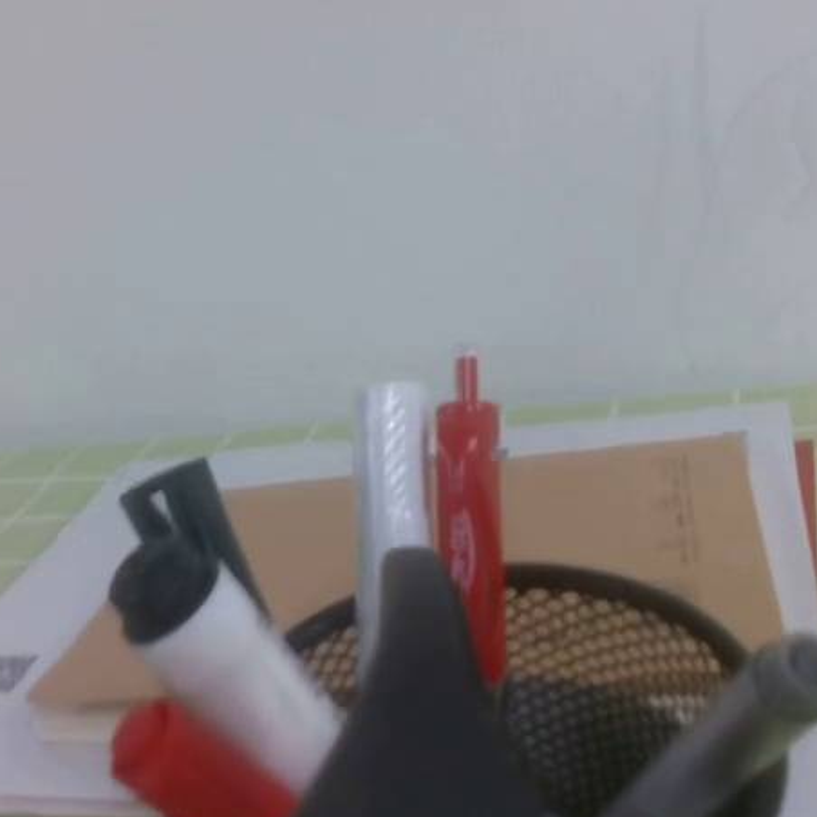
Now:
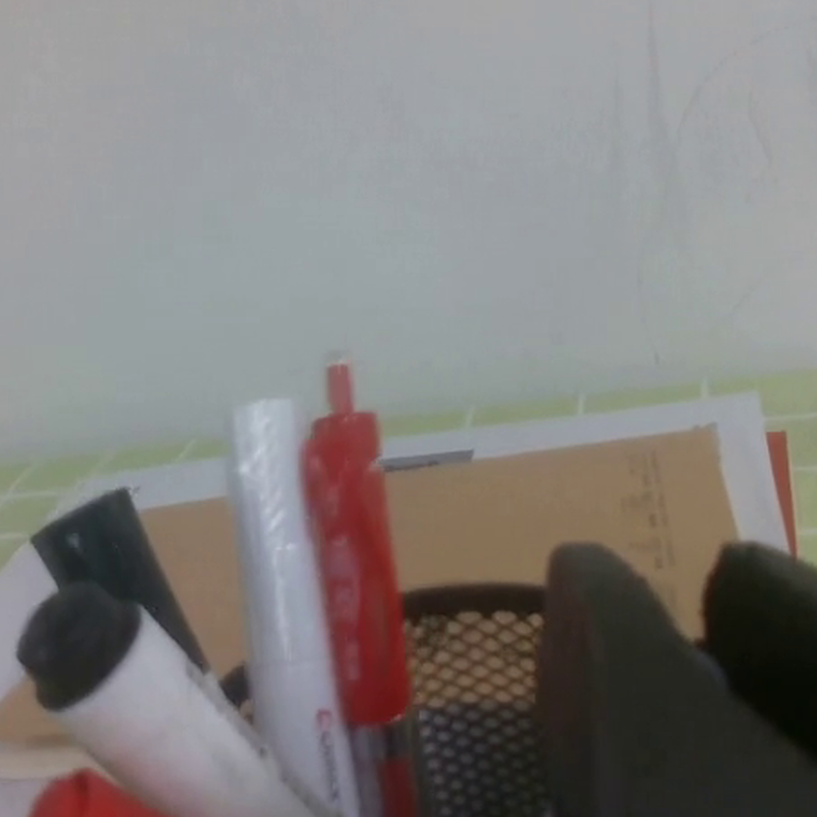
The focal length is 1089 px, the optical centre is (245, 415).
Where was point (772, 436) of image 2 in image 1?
[800, 445]
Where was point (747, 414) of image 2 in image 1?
[776, 423]
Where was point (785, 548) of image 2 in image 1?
[807, 552]
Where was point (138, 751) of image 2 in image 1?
[212, 685]
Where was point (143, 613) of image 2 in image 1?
[221, 566]
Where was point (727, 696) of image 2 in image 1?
on the gripper
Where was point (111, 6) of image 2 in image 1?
[169, 9]
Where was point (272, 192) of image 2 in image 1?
[318, 193]
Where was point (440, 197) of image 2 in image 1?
[482, 203]
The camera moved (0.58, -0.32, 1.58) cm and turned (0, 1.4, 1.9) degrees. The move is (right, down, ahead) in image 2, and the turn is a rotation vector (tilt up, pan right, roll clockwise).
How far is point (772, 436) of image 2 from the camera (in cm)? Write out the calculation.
Match in image 1: (800, 445)
Lens distortion: small
Without the rotation = (800, 445) rotated by (0, -1.4, -1.9) degrees = (768, 427)
Shift in y = 427 - 436 = -9 px, too small to triangulate
Estimated depth ~ 39.4 cm
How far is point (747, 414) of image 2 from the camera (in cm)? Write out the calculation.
Match in image 1: (776, 423)
Lens distortion: small
Without the rotation = (776, 423) rotated by (0, -1.4, -1.9) degrees = (743, 406)
Shift in y = 406 - 414 = -8 px, too small to triangulate
Estimated depth ~ 40.6 cm
